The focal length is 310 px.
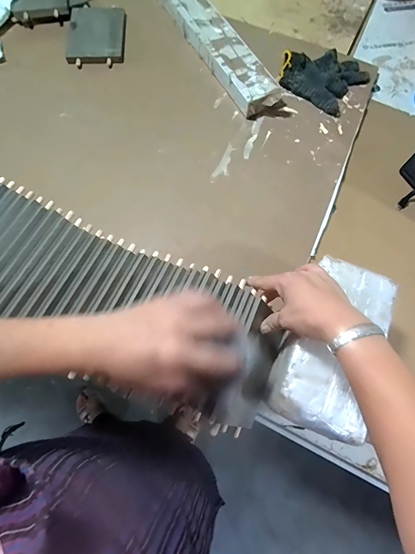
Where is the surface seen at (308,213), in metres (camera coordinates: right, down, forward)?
(0.181, -0.114, 0.544)

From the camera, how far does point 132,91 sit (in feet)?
2.276

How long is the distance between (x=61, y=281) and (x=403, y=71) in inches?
32.62

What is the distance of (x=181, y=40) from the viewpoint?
2.171 ft

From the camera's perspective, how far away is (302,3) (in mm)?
713

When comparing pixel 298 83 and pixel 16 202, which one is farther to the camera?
pixel 298 83

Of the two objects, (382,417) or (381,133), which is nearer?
(382,417)

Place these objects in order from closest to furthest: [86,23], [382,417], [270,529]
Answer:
[382,417] < [86,23] < [270,529]

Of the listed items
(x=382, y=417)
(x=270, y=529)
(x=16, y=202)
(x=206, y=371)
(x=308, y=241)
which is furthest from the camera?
(x=270, y=529)

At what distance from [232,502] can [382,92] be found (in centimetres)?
147.4

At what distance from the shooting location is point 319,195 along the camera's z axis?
1.826 feet

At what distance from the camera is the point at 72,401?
1.332 metres

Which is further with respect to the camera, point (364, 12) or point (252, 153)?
point (364, 12)

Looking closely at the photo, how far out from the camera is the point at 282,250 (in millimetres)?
522

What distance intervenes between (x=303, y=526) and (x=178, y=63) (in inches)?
60.14

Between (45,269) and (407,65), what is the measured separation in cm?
86.2

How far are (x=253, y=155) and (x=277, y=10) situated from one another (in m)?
0.419

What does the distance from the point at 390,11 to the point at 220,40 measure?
1.540 ft

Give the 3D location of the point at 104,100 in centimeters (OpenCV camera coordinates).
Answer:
(-23.7, -40.4, 69.7)

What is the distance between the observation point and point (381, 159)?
59.1 cm

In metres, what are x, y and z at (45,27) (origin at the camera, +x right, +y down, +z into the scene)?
(-0.356, -0.547, 0.665)

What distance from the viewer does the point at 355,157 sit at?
59.0 centimetres

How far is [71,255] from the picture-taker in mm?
408
